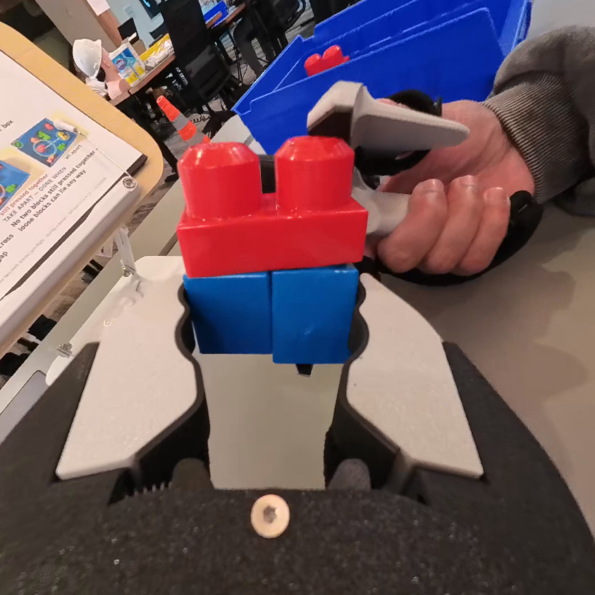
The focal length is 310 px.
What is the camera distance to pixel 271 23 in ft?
10.046

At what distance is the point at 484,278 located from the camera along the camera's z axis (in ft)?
0.749

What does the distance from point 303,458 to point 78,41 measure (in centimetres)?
314.2

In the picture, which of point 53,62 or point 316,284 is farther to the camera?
point 53,62

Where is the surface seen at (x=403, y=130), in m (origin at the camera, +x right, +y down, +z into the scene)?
(0.041, -0.067, 0.127)

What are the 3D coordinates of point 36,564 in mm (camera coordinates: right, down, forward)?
(-39, 40, 44)

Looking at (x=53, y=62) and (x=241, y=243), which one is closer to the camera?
(x=241, y=243)

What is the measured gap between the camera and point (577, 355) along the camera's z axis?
0.178 meters

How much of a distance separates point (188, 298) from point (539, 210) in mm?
197

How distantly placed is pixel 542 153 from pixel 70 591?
27.7 cm

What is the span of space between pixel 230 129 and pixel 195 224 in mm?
724

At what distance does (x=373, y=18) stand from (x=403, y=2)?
39mm

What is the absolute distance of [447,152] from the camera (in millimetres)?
188

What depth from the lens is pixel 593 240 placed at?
0.696ft

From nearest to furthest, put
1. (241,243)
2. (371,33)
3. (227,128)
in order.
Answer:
(241,243) < (371,33) < (227,128)

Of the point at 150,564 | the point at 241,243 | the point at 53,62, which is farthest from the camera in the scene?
the point at 53,62

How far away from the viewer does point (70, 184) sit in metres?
0.288

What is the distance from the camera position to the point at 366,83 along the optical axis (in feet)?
1.029

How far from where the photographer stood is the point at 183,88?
2.592 m

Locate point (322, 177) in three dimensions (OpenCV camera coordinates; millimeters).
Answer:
(7, -37, 95)

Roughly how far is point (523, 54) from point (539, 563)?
0.263 metres

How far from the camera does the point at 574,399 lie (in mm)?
167
